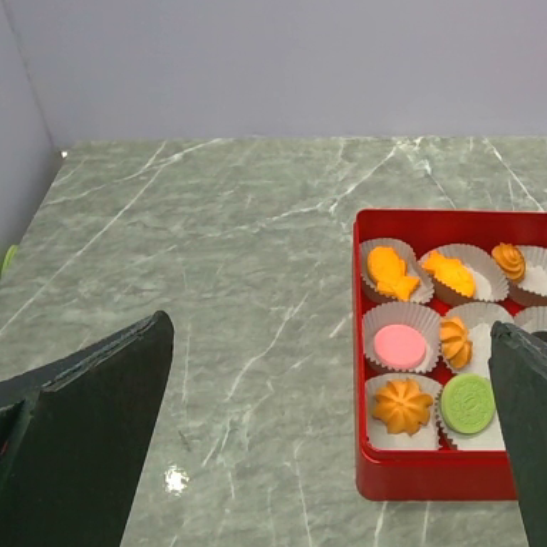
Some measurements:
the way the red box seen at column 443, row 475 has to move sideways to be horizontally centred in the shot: left.
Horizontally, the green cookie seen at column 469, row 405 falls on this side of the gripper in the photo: right
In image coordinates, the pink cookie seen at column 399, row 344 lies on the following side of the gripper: right.
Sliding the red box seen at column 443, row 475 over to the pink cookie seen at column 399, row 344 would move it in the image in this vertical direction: up.
